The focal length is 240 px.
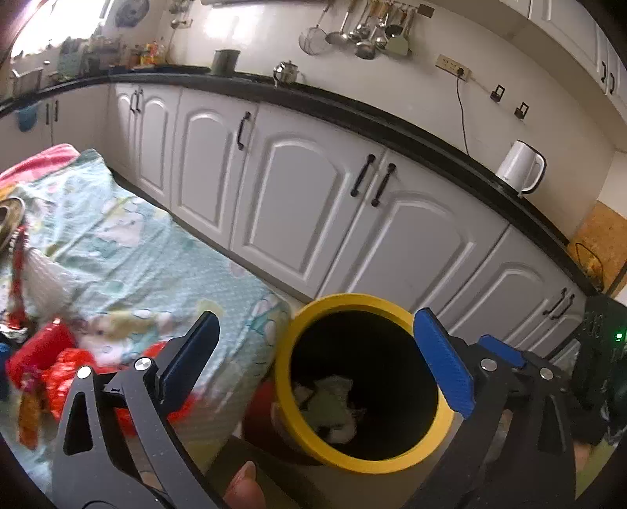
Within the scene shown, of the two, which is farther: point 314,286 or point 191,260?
point 314,286

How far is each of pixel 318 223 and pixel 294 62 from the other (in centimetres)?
92.9

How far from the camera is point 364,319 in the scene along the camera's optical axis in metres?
0.38

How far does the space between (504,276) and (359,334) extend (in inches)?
20.30

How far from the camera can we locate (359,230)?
681mm

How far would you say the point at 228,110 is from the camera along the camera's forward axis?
2.145ft

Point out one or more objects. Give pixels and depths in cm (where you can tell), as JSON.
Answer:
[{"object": "teal cartoon tablecloth", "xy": [129, 251], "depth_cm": 22.6}, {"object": "yellow-rimmed black trash bin", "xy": [345, 304], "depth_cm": 35.6}, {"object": "white kettle", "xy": [519, 168]}]

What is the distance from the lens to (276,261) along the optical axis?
2.857ft

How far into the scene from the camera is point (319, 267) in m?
0.80

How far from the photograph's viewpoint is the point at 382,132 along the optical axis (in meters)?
0.52

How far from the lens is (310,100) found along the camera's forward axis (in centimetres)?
54.4

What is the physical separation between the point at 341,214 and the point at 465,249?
0.37m

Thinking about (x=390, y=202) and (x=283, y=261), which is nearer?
(x=390, y=202)

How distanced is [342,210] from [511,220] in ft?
1.58

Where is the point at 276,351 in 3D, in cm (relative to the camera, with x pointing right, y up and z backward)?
(-3.8, -10.5, -23.2)

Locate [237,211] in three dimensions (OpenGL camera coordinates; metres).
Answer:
(-0.274, 0.137, -0.835)

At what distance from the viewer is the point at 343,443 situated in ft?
1.15
